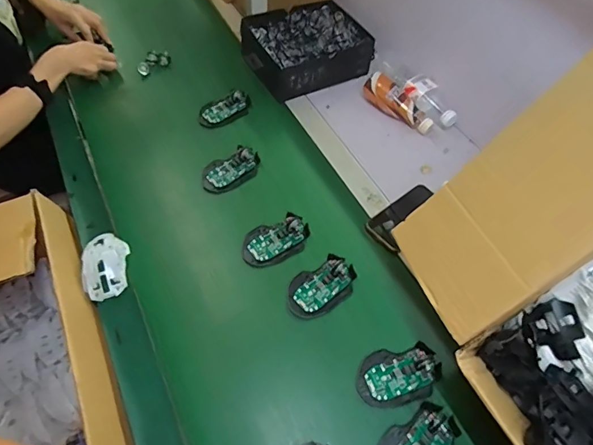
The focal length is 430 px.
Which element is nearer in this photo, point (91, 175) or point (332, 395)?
point (332, 395)

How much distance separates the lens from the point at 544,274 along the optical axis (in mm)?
426

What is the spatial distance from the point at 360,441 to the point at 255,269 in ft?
0.961

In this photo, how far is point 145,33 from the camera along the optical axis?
3.517ft

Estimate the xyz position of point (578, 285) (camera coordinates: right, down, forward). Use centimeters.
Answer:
(31.1, 7.0, 47.0)

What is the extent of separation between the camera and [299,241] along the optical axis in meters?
0.699

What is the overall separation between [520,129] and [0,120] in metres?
0.808

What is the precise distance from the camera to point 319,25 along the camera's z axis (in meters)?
0.932

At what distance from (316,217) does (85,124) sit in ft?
1.595

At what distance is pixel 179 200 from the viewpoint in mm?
749

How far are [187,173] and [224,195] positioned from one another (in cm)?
8.7

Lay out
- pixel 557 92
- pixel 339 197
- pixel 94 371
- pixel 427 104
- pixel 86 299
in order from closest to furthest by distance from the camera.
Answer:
pixel 557 92 → pixel 94 371 → pixel 86 299 → pixel 339 197 → pixel 427 104

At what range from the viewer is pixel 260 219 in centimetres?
72.0

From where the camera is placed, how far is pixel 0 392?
2.192 feet

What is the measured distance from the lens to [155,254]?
2.240ft

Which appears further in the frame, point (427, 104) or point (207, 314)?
point (427, 104)

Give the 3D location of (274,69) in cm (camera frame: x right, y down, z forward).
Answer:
(-4.4, -30.6, 86.2)

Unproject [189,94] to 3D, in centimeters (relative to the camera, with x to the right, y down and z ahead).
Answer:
(-22.4, -27.0, 91.1)

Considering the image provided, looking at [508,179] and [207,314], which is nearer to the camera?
[508,179]

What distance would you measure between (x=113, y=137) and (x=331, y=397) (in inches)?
24.31

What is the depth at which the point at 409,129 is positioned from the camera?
2.853ft

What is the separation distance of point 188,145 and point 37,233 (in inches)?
12.42

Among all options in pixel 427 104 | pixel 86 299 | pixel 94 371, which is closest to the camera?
pixel 94 371
